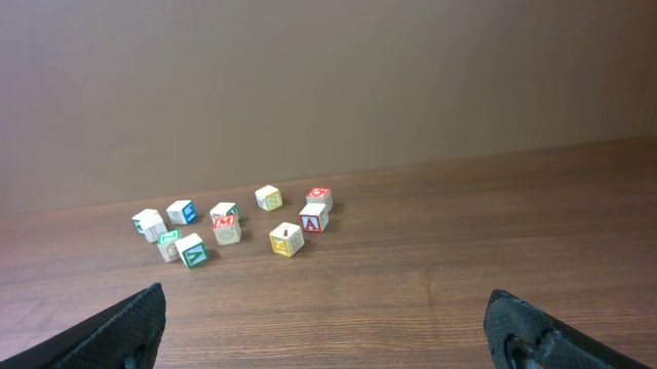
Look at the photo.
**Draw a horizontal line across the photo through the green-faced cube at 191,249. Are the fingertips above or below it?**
below

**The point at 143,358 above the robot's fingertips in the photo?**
no

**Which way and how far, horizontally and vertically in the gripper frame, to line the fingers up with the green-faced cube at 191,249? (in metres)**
left 0.177 metres, down 0.188 metres

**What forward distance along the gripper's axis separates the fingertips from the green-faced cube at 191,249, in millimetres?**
286 millimetres

